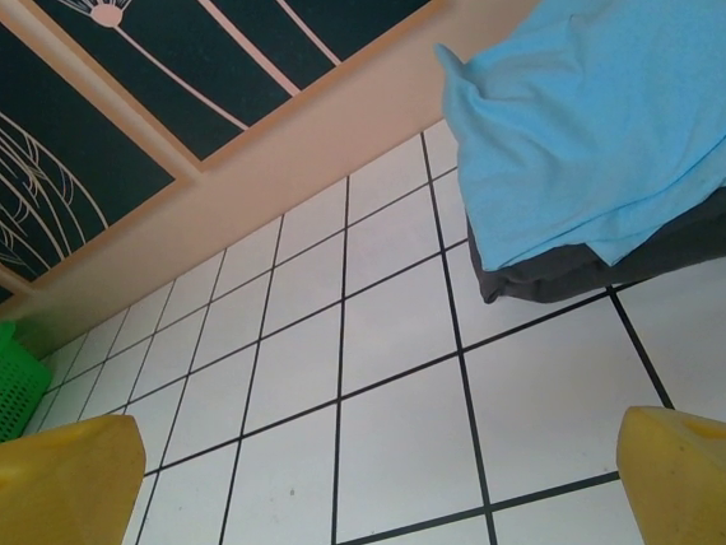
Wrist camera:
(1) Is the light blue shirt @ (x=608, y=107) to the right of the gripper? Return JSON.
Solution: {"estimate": true}
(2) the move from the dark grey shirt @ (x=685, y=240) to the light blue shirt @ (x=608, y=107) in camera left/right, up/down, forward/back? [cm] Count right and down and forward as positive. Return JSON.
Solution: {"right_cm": -2.1, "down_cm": -8.1, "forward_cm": 4.1}
